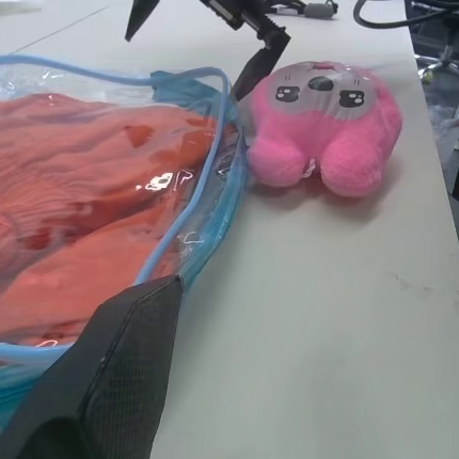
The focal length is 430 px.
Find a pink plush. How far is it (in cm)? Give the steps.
Location: (327, 117)
Edges: (253, 117), (398, 136)
Span in the image = sqrt((398 - 253)^2 + (136 - 117)^2) = 146 px
Real span ≈ 8.9 cm
Distance = focal length * real span / span in the image = 430 * 8.9 / 146 = 26.2 cm
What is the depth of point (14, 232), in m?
0.169
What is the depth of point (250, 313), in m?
0.184
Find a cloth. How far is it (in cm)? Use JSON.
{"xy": [63, 189], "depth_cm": 18.3}
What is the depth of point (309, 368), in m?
0.166
